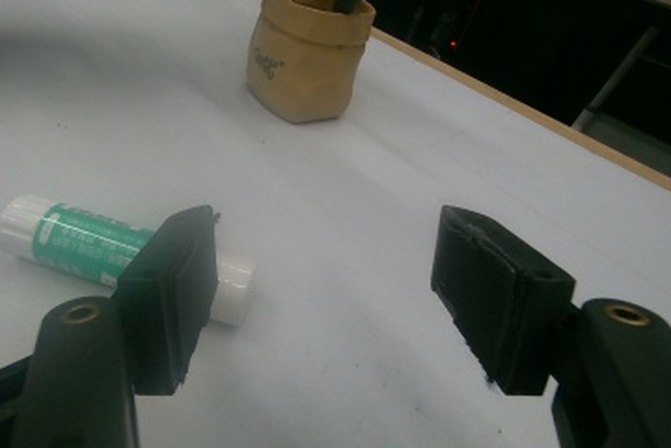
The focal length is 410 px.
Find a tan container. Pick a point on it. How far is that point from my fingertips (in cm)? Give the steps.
Where the fingertips would meet: at (325, 247), depth ≈ 11.2 cm
Tan container: at (310, 40), depth ≈ 25.0 cm
Ahead = object depth - fingertip depth = 25.0 - 11.2 = 13.8 cm
Right of the fingertips ≈ 0.1 cm
Down from the fingertips ≈ -12.0 cm
Straight-line distance = sqrt(ahead^2 + right^2 + down^2) = sqrt(13.8^2 + 0.1^2 + (-12.0)^2) = 18.3 cm
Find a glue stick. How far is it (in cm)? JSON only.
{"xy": [73, 239], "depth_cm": 14.9}
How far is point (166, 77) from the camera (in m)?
0.30
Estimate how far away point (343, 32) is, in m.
0.25
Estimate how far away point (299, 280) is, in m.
0.18
